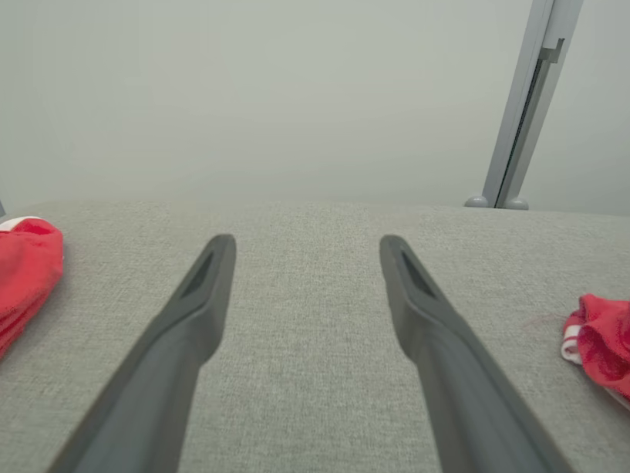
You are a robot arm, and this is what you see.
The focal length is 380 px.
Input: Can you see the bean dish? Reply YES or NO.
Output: NO
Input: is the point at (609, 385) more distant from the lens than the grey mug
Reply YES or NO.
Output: I don't see the grey mug anywhere in the frame.
